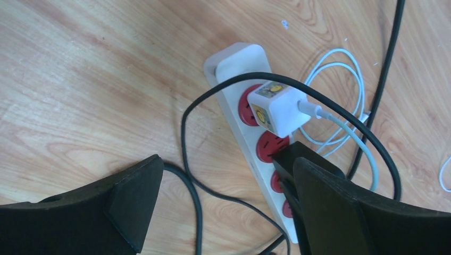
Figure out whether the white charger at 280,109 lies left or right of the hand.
right
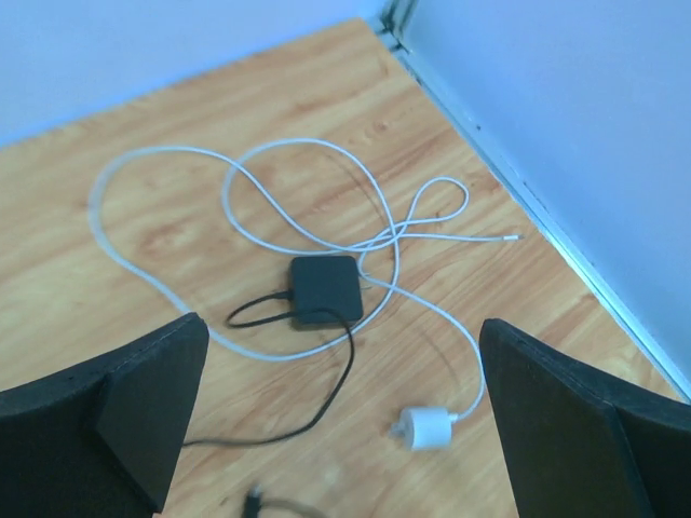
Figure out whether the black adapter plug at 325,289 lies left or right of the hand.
left
